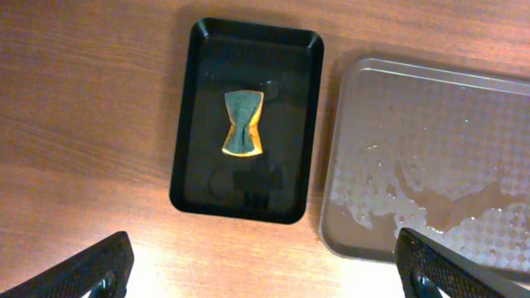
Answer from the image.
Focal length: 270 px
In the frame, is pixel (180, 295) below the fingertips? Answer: Yes
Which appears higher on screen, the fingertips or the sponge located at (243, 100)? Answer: The sponge located at (243, 100)
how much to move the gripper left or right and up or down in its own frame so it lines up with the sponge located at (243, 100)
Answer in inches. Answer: Left 1.3 in, down 1.3 in
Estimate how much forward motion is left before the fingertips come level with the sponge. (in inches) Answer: Roughly 11.8 in
